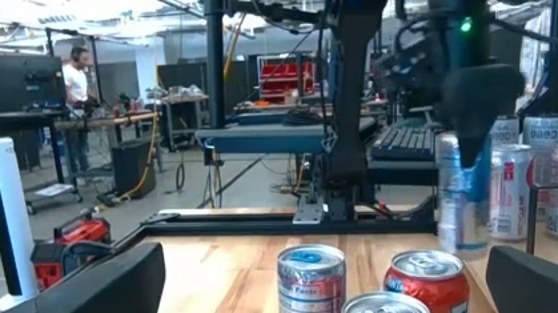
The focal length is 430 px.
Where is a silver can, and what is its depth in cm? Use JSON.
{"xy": [309, 264], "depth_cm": 31.8}
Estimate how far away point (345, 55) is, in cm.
64.6
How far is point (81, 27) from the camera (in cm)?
505.1
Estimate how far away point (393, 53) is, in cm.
41.8
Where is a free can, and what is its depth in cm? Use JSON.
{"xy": [464, 183], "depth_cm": 45.1}
